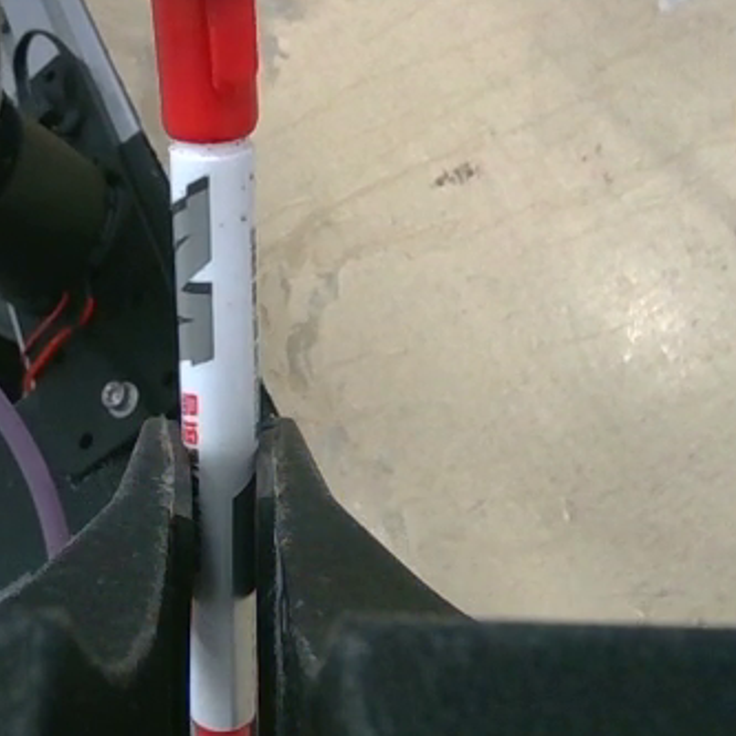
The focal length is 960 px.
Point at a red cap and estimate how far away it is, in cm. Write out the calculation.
Position in the image: (206, 38)
Opposite edges: (154, 34), (254, 31)
Apparent span = √((254 − 154)² + (34 − 31)²) = 100 px
Physical span ≈ 1.0 cm
Depth = focal length × physical span ÷ apparent span = 960 × 1.0 ÷ 100 = 9.6 cm
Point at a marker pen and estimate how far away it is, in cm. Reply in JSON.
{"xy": [215, 303], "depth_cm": 11.2}
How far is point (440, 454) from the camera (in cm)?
28.5
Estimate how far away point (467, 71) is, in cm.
32.6
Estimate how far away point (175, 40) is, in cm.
9.9
